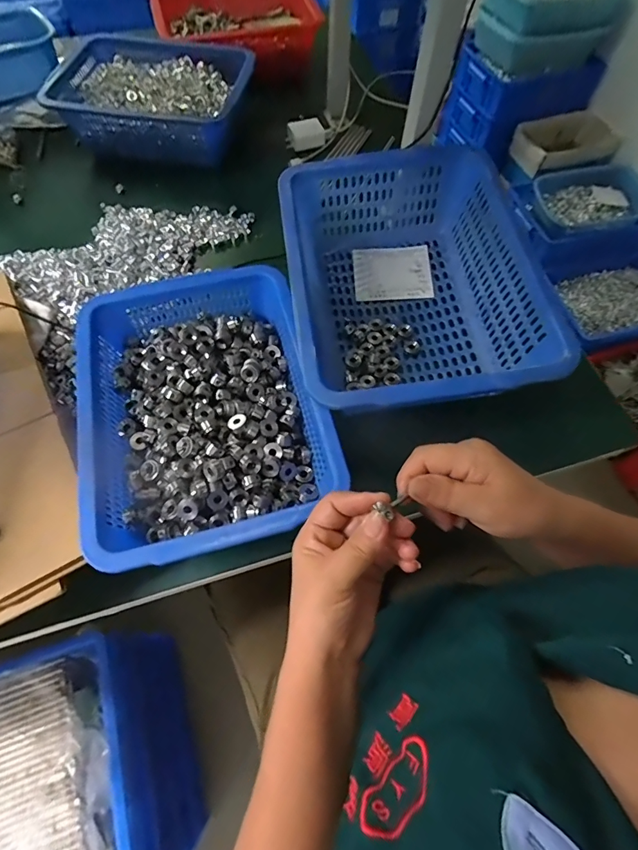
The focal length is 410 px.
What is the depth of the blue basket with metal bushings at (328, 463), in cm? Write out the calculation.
Opposite edges: (215, 270), (215, 552)
True size ≈ 30.3 cm
Size in pixels = 552 - 270 = 282 px
Depth = focal length × true size / size in pixels = 410 × 30.3 / 282 = 44.1 cm
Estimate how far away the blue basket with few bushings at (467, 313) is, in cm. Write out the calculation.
Opposite edges: (301, 369), (572, 329)
True size ≈ 34.2 cm
Size in pixels = √((572 - 301)² + (369 - 329)²) = 274 px
Depth = focal length × true size / size in pixels = 410 × 34.2 / 274 = 51.2 cm
